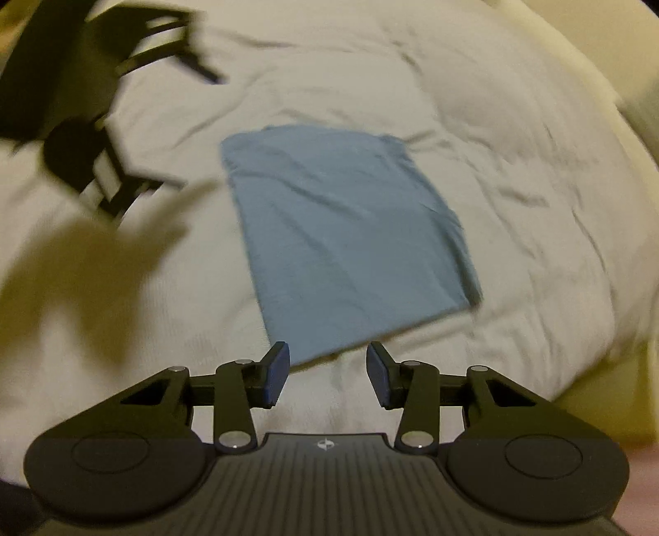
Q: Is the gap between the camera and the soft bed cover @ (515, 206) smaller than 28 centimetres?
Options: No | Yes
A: No
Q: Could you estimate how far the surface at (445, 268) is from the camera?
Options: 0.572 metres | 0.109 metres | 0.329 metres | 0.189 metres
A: 0.329 metres
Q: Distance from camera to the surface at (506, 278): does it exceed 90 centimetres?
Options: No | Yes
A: No
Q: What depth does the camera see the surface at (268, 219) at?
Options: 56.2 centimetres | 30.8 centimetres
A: 30.8 centimetres
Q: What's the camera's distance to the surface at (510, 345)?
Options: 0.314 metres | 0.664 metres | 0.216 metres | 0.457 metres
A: 0.314 metres
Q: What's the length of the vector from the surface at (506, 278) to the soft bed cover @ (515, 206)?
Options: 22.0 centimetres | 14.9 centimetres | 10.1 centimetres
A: 14.9 centimetres
